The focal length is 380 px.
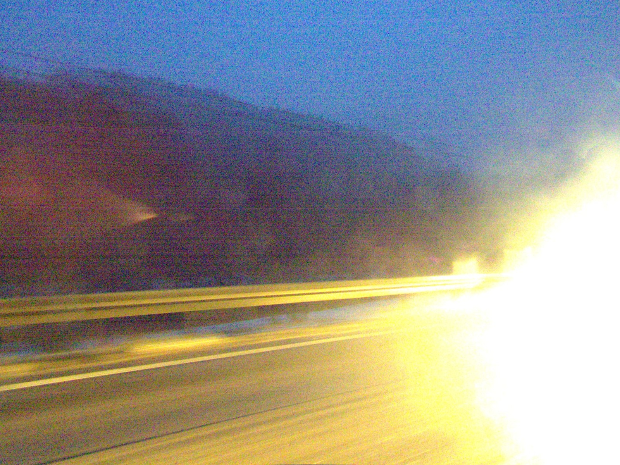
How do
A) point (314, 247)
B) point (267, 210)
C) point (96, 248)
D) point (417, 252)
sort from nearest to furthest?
point (96, 248) → point (267, 210) → point (314, 247) → point (417, 252)

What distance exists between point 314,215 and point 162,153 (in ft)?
63.2

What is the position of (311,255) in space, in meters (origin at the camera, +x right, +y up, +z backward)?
(0.18, -2.83, -48.50)

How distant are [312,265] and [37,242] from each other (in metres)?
28.2

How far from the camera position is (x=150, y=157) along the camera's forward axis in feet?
86.7

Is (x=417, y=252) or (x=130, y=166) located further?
(x=417, y=252)

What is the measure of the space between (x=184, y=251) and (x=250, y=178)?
9.15m

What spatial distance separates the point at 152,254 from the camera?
29747 millimetres

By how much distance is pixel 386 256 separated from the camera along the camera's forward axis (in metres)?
55.4

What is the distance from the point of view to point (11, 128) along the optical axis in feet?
82.8

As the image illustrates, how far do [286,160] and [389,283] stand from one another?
109 feet

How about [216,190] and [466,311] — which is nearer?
[466,311]

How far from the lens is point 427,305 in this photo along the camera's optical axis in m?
7.95

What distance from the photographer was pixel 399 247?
5400 cm

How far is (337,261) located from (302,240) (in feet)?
17.5

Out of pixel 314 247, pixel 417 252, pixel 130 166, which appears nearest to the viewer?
pixel 130 166

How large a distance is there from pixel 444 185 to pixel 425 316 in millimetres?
59655

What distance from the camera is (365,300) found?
6552 millimetres

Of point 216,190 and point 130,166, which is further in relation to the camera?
point 216,190

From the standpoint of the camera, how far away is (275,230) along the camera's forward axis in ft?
117

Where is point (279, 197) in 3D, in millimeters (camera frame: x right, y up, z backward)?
(-2999, 3327, -37462)

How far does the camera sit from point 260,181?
37.2 m

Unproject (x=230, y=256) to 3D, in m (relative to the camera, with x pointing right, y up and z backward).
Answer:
(-9.06, -2.66, -43.43)
